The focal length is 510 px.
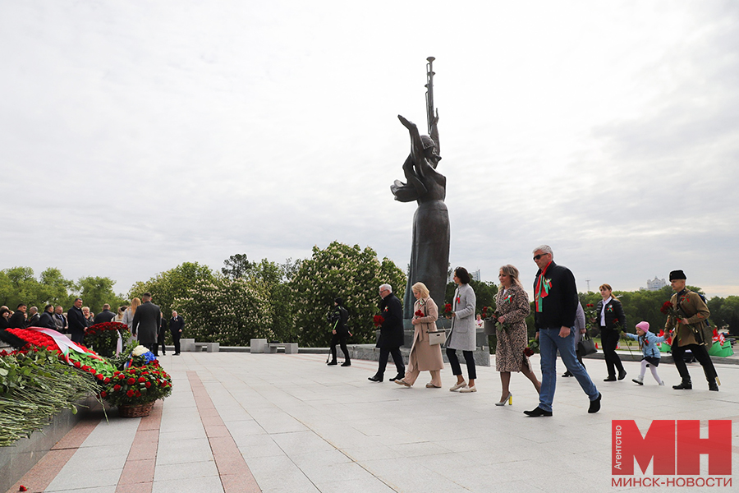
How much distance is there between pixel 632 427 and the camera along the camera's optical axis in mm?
4801

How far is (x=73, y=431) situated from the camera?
16.1ft

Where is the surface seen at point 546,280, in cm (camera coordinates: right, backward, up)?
(197, -568, -38)

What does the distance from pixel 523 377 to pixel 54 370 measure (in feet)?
24.9

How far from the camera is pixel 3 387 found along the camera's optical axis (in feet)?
12.7

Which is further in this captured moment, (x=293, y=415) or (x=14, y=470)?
(x=293, y=415)

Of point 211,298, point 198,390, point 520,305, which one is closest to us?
point 520,305

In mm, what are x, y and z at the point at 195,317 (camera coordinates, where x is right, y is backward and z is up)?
(-9966, -29312, -4076)

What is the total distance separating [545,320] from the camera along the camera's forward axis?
558cm

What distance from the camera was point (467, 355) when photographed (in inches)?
293

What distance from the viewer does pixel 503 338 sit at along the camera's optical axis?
20.4ft

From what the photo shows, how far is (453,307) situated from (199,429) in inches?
172

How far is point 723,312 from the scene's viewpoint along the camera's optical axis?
5819cm

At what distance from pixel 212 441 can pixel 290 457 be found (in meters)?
0.97

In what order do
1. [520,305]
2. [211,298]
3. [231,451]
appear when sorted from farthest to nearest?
1. [211,298]
2. [520,305]
3. [231,451]

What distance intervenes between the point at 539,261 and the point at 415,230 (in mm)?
8220

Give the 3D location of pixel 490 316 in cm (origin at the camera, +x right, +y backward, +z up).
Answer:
(156, -658, -90)

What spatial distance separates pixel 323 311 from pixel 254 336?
633 centimetres

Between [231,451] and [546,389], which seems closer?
[231,451]

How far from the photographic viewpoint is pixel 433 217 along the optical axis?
1353 centimetres

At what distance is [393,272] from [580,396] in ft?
73.6

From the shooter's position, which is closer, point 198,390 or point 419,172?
point 198,390

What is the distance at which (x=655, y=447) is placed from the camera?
4.12 meters
